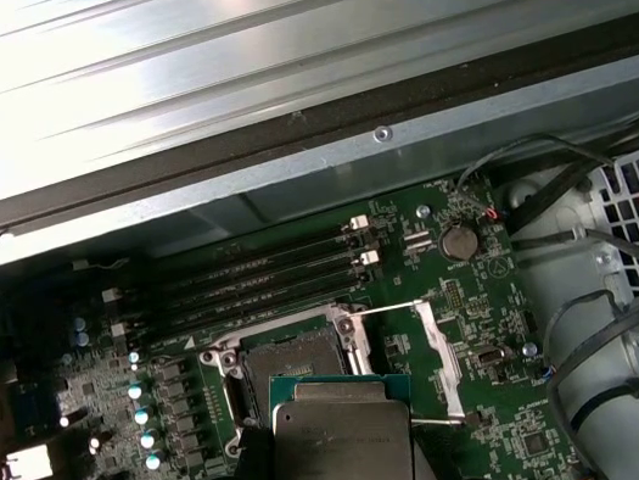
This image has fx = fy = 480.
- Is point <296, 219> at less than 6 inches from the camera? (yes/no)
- No.
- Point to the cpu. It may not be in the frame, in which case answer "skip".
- <343, 463>
